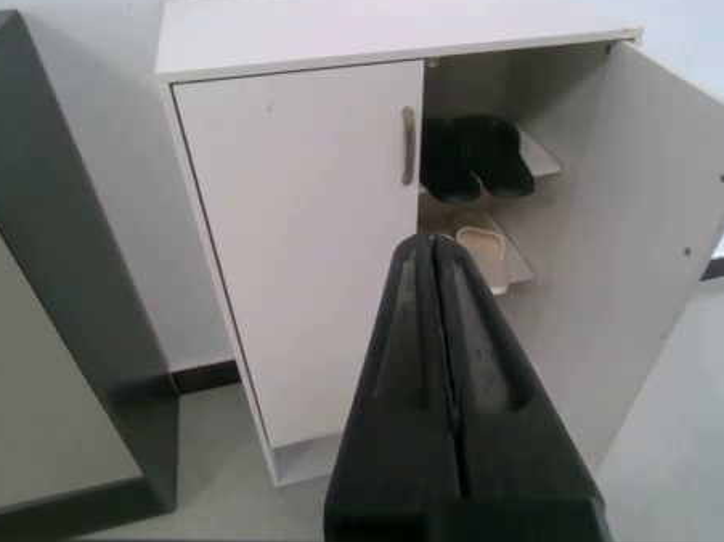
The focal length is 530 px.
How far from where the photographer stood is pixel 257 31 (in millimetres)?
546

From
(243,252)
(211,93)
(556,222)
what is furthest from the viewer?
(556,222)

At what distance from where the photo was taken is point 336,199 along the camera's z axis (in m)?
0.58

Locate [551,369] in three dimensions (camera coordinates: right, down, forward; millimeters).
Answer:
(309, 160, 832)

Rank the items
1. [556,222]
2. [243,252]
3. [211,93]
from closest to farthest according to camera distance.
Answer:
1. [211,93]
2. [243,252]
3. [556,222]

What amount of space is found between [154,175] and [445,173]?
42.7 cm

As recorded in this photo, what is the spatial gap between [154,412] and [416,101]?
67.1 centimetres

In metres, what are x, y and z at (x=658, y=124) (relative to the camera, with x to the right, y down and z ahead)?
(0.314, -0.155, 0.533)

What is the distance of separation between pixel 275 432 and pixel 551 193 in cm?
54.5

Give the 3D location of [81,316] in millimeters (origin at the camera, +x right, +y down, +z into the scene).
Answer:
(-343, 56, 661)

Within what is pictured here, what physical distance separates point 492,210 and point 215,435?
657mm

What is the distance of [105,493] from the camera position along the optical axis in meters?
0.81

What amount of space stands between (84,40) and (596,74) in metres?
0.62

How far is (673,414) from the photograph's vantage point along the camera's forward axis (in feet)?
3.48

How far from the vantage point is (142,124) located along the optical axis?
2.417 ft

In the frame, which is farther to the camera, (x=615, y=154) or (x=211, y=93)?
(x=615, y=154)

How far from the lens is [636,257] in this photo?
608mm

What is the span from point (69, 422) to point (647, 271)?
750 mm

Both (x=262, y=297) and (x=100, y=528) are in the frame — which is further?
(x=100, y=528)

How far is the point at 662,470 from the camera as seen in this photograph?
98.0 cm

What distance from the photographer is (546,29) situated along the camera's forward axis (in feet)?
1.76

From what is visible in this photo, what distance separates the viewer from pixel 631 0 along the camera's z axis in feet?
2.60
